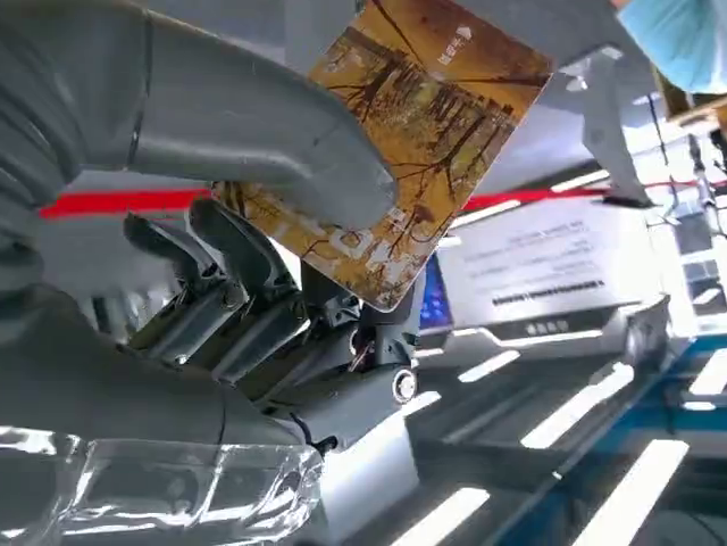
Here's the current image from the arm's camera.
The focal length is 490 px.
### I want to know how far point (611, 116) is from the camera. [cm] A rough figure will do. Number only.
305

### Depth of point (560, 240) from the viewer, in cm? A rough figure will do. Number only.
687

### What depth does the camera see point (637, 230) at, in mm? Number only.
6359

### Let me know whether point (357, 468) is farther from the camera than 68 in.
Yes.

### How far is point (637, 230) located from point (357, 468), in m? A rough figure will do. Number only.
5.03

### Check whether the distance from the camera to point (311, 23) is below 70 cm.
No.

